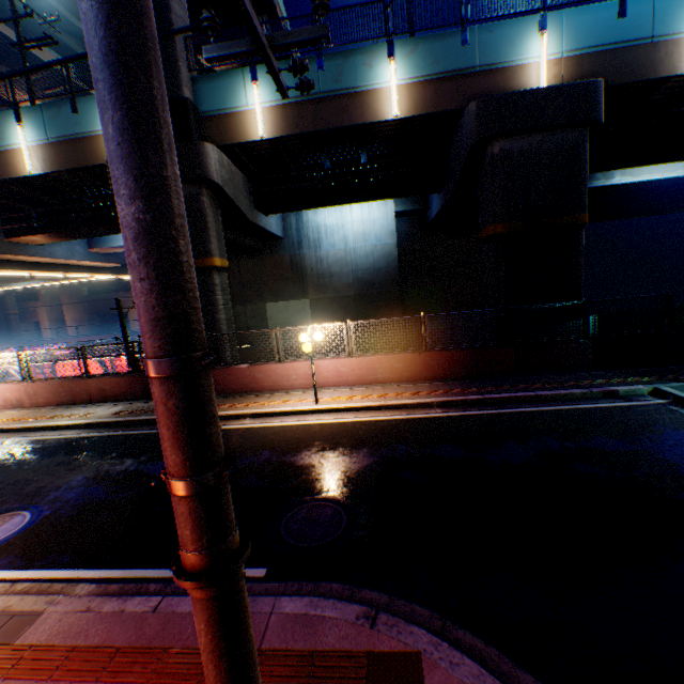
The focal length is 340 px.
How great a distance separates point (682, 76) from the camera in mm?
11586

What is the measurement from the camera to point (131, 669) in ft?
10.6

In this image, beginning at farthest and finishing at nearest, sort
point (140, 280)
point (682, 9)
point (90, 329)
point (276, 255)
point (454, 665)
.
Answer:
point (90, 329)
point (276, 255)
point (682, 9)
point (454, 665)
point (140, 280)

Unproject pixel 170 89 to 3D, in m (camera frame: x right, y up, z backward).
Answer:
(-6.27, 9.24, -12.51)

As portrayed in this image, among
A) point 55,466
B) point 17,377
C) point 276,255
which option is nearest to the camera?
point 55,466

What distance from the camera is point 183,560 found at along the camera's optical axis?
1.27m

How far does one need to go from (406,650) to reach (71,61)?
598 cm

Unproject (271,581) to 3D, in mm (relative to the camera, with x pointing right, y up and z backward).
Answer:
(-887, -3039, -4332)

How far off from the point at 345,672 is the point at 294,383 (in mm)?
9344

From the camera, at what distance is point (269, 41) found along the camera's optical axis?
275cm

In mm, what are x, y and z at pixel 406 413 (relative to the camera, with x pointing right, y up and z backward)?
(1801, -1979, -9523)

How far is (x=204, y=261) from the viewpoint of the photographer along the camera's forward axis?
43.9ft

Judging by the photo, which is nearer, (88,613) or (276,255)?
(88,613)

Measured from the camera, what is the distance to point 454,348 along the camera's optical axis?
11.6 m

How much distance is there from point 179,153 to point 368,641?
15.0 metres

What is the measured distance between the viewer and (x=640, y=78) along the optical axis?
1162 cm

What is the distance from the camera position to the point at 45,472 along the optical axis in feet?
26.6

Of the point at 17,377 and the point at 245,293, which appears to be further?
the point at 17,377

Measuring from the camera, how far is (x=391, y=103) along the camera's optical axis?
1249 centimetres

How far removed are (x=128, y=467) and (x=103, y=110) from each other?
887cm

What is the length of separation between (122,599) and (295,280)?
65.6 feet

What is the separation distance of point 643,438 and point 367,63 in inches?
557

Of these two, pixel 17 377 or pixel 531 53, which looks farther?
pixel 17 377
